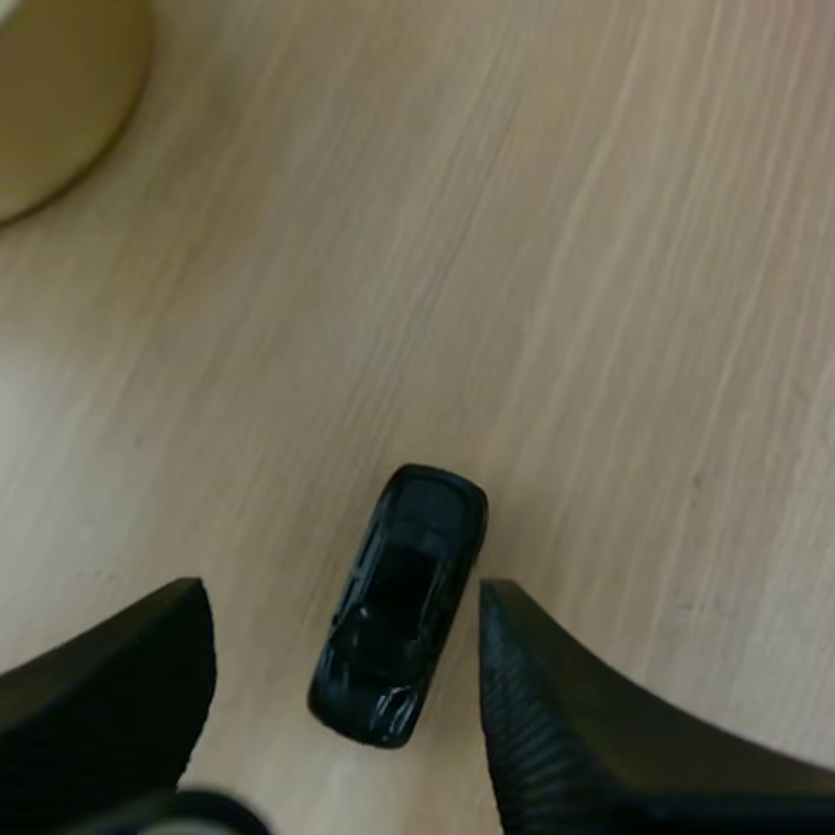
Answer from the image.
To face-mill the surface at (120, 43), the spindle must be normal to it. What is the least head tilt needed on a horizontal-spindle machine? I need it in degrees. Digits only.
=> 13
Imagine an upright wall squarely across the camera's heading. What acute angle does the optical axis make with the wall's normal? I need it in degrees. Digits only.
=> 77
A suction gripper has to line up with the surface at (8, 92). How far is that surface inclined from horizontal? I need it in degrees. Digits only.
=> 73
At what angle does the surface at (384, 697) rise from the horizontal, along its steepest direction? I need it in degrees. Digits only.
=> 8
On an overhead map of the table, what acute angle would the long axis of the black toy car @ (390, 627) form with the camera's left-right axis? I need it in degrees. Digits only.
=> 69
